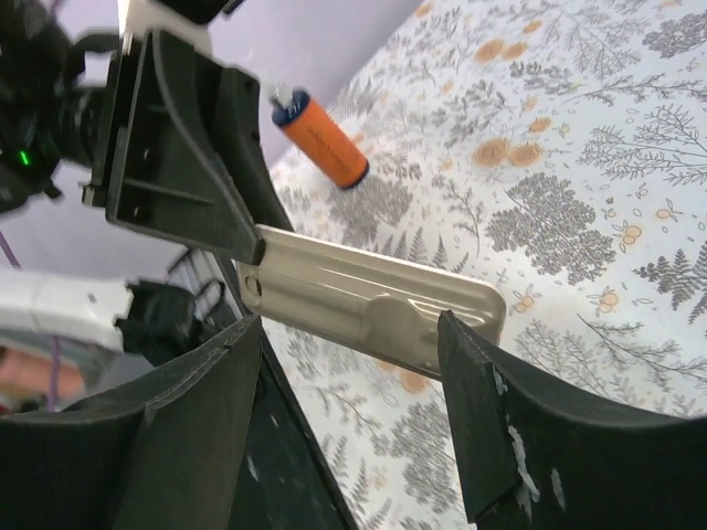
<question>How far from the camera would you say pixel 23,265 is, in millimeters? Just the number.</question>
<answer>675</answer>
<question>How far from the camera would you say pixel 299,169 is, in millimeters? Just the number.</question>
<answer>702</answer>
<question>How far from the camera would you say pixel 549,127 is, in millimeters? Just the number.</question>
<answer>436</answer>
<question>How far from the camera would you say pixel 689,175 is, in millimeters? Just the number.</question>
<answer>331</answer>
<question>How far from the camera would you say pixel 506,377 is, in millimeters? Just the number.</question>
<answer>89</answer>
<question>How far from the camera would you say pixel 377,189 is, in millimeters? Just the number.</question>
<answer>554</answer>
